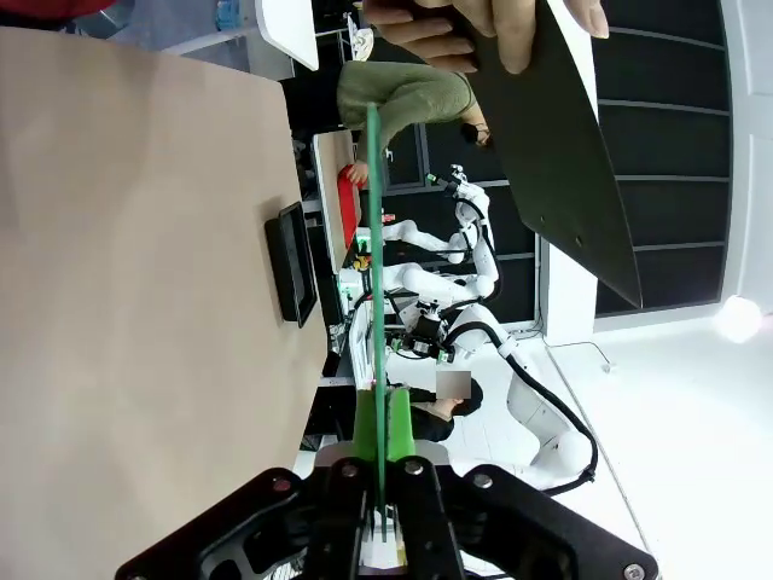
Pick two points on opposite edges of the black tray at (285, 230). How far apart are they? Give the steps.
True span: about 18.8 cm
Edge pixels: (282, 211), (302, 325)
Span in pixels = sqrt((302 - 282)^2 + (325 - 211)^2) = 116 px
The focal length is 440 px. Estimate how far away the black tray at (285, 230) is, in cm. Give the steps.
Distance from the camera = focal length * true span / span in pixels = 440 * 18.8 / 116 = 71.3 cm
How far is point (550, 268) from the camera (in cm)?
456.3
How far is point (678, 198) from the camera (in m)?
4.406
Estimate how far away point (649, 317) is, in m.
4.976
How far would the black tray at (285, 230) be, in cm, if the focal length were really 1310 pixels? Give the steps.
Distance from the camera = focal length * true span / span in pixels = 1310 * 18.8 / 116 = 212.3 cm
